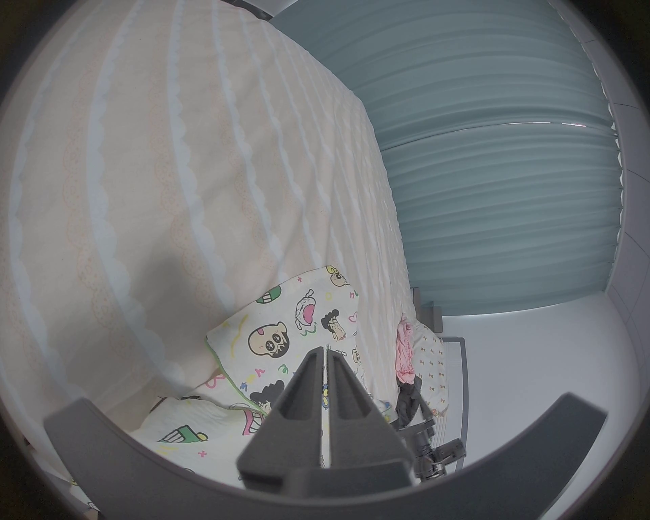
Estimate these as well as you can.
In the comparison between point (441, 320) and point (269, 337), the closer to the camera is point (269, 337).
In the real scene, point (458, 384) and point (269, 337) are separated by 156.2 cm, point to point.
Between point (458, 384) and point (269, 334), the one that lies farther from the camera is point (458, 384).
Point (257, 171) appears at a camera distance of 19.2 cm.
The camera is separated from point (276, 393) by 16.8 cm.
